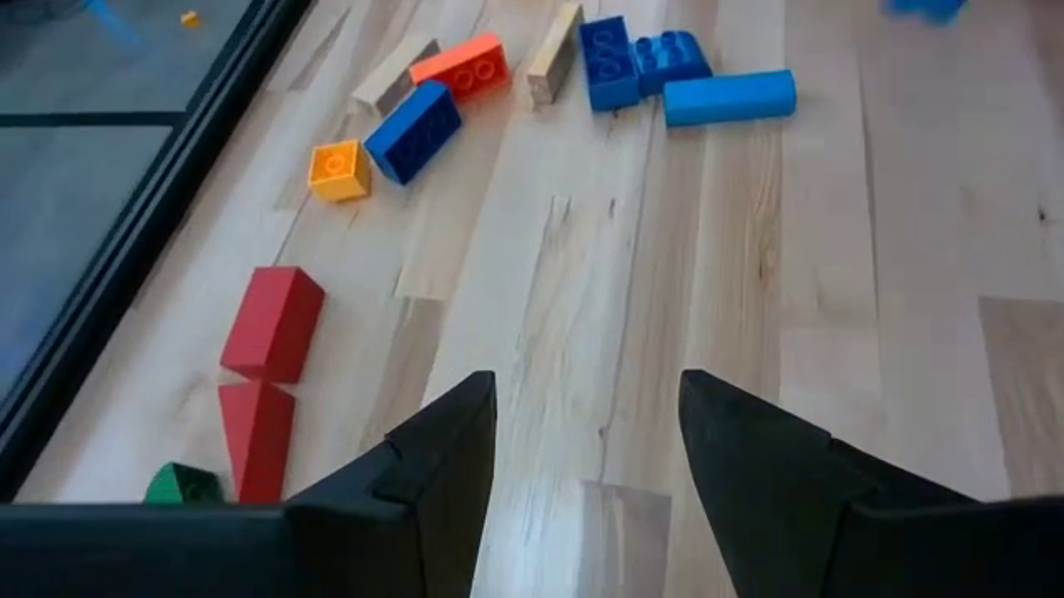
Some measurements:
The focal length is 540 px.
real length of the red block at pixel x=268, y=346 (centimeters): 6
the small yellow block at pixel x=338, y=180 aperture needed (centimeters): 4
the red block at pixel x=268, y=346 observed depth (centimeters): 28
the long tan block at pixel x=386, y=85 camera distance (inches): 15
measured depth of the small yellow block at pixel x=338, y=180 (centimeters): 35
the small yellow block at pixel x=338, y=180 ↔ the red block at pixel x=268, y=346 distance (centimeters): 12
